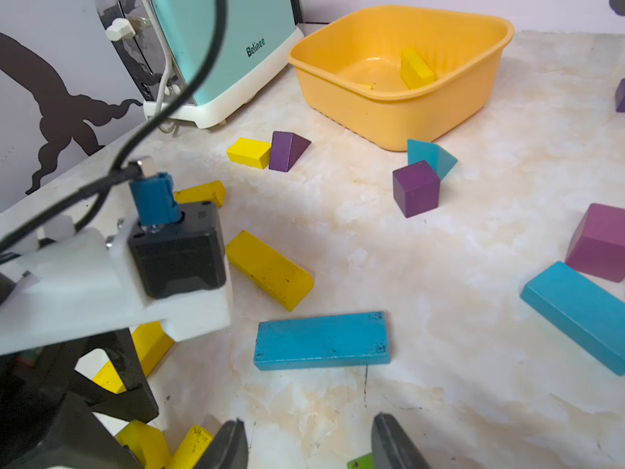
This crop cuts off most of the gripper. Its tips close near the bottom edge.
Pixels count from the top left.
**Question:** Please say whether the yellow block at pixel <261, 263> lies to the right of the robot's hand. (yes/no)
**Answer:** no

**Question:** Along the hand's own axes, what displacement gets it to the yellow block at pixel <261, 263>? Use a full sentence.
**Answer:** Move 43 mm to the left, 30 mm down and 170 mm forward.

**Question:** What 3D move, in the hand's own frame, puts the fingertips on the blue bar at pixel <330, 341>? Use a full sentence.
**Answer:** It's 13 mm to the right, 47 mm down and 97 mm forward in the gripper's frame.

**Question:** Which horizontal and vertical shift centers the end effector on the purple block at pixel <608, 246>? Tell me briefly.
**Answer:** Translate 179 mm to the right and 14 mm up.

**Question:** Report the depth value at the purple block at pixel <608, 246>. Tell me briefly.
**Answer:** Looks like 183 mm.

